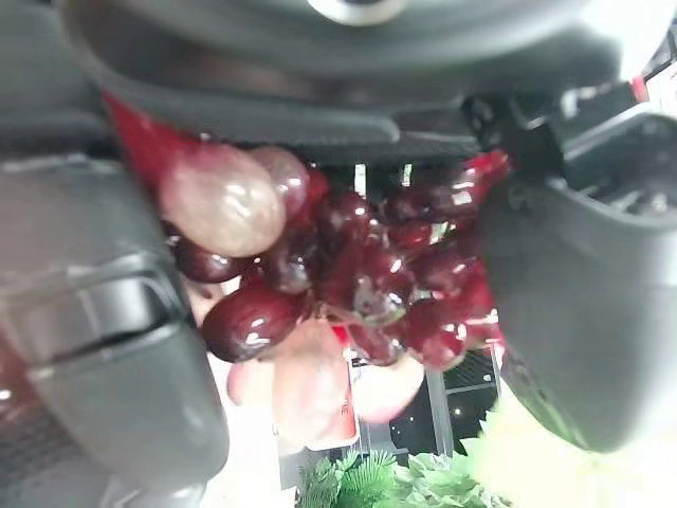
(1) How far away does the spot at pixel (327, 238) sit from the point where this was shot? Answer in a sentence.
Solution: The camera's distance to the spot at pixel (327, 238) comes out to 8.9 centimeters.
(2) distance camera the spot at pixel (361, 222)
Answer in a sentence.
Solution: The camera is separated from the spot at pixel (361, 222) by 8.8 centimeters.
(3) how far apart the spot at pixel (361, 222) and the spot at pixel (81, 118)
Answer in a sentence.
Solution: Taking depth into account, the spot at pixel (361, 222) and the spot at pixel (81, 118) are 6.1 centimeters apart.
